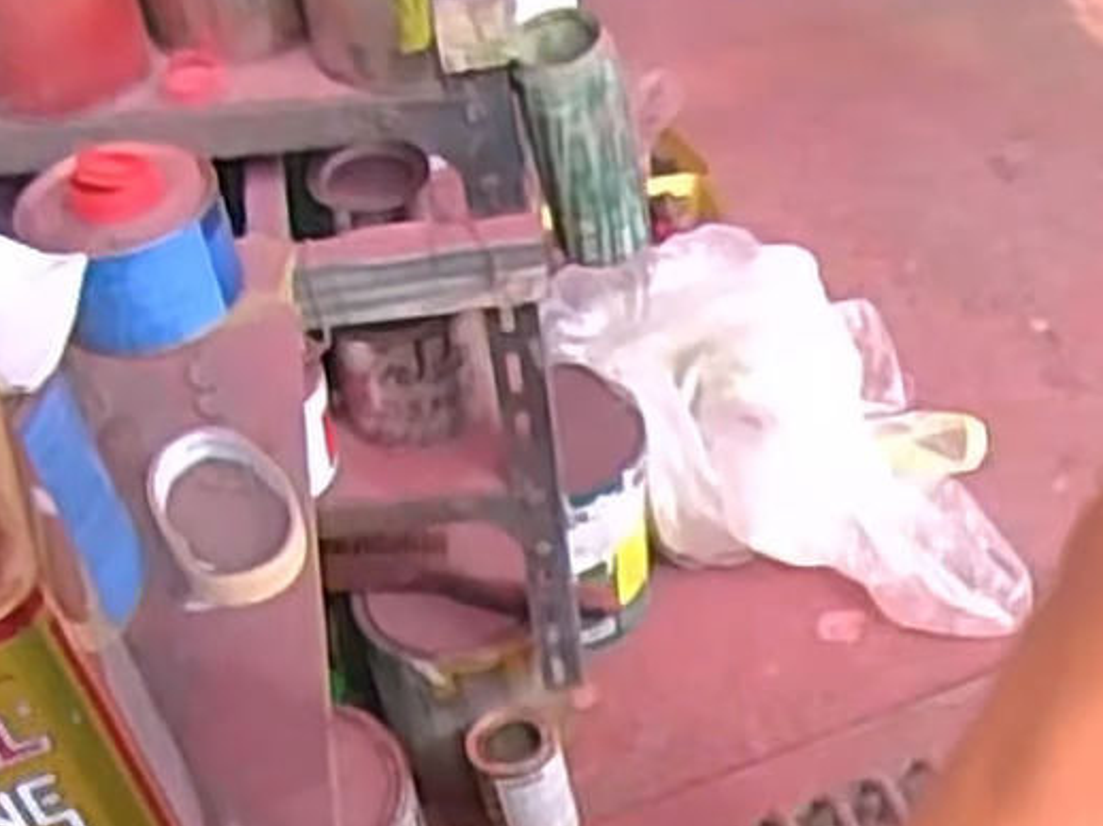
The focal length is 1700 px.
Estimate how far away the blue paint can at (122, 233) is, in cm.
87.2
